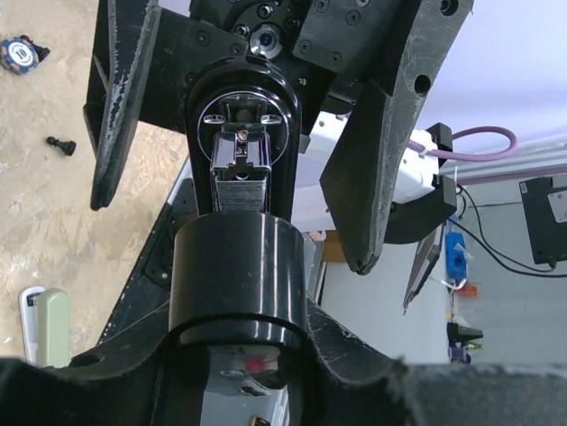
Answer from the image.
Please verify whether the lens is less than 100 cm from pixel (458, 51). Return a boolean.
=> true
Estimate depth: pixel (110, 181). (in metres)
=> ~0.112 m
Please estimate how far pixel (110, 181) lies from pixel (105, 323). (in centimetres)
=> ~48.9 cm
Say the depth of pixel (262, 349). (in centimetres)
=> ~8.6 cm
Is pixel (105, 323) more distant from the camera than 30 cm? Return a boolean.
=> true
